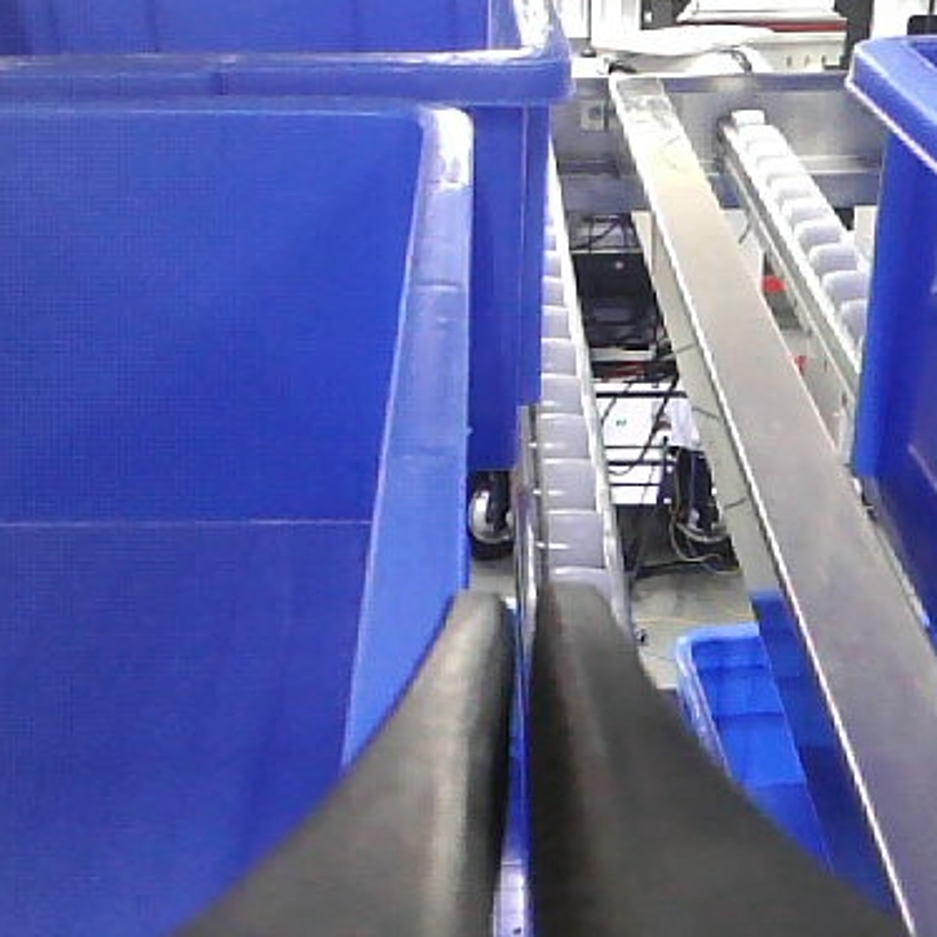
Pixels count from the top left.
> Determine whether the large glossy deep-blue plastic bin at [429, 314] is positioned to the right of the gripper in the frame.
no
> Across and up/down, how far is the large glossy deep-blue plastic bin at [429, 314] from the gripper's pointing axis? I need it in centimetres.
2.0 cm to the left; 2.1 cm down
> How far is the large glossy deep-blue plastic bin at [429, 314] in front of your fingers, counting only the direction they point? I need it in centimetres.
16.3 cm
